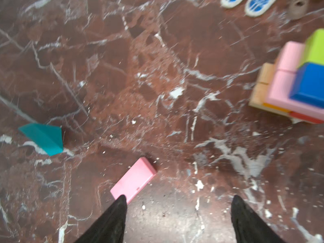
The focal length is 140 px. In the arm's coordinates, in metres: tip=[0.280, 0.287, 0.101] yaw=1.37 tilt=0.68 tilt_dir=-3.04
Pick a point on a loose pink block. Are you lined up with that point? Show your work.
Loose pink block: pixel (134, 180)
Where the gripper would land if it went straight down: (192, 176)
Error right in the image ≈ -0.076 m
Error up in the image ≈ -0.005 m
Image right, in the arm's axes = (cos(yaw), sin(yaw)) = (cos(1.37), sin(1.37)) = (0.199, 0.980)
Image up, in the arm's axes = (-sin(yaw), cos(yaw)) = (-0.980, 0.199)
Move = error right × image right + error up × image up = -0.076 × (0.199, 0.980) + (-0.005) × (-0.980, 0.199) = (-0.010, -0.075) m
Target = tip + move = (0.280, 0.287) + (-0.010, -0.075) = (0.270, 0.212) m
Distance to move = √((-0.010)² + (-0.075)²) = 0.076 m
Lined up (within 0.02 m)? 0.076 ≥ 0.02, so no
